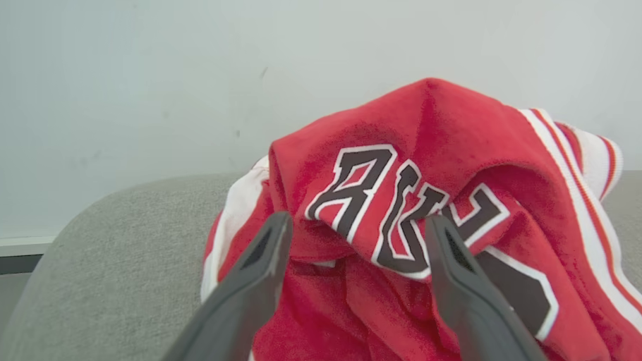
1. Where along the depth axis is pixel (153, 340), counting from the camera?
About 167 mm.
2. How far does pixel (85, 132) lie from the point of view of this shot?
About 474 mm.
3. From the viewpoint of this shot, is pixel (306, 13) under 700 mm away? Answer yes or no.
Yes.
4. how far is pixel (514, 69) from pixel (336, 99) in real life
About 296 mm.
